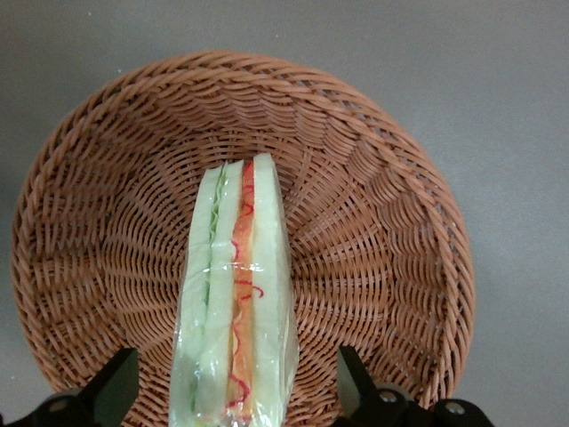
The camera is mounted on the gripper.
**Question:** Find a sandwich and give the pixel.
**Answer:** [236, 294]

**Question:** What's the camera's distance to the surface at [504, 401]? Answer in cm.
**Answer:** 25.9 cm.

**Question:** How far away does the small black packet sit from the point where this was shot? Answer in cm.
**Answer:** There isn't a small black packet in this view.

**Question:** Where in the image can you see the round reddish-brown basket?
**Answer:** [372, 204]

